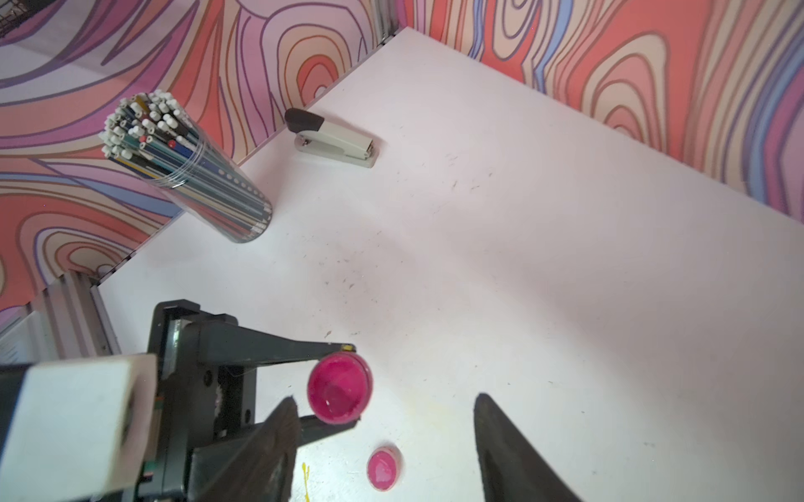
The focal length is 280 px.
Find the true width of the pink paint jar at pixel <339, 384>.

1.2 inches

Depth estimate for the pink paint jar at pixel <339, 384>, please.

5.3 inches

